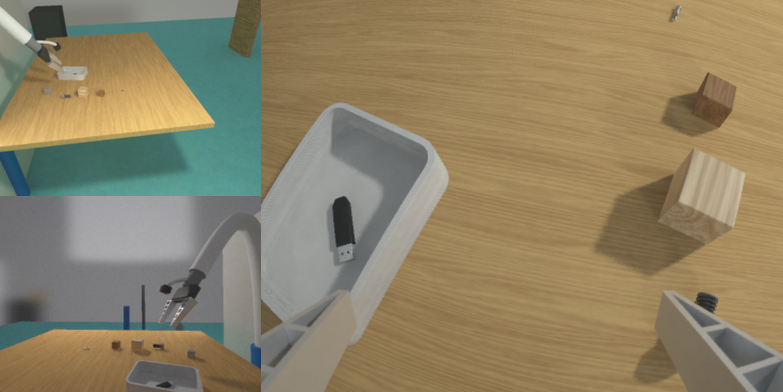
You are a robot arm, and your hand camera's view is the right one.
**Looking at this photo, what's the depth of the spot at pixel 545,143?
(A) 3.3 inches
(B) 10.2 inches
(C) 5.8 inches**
B

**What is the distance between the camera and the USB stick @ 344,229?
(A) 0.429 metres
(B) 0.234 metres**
B

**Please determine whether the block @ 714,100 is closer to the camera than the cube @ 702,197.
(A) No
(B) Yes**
A

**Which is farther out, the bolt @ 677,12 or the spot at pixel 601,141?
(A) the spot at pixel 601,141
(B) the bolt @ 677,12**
B

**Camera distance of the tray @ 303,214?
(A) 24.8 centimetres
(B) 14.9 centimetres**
A

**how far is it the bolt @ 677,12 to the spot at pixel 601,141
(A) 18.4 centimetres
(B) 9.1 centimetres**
A

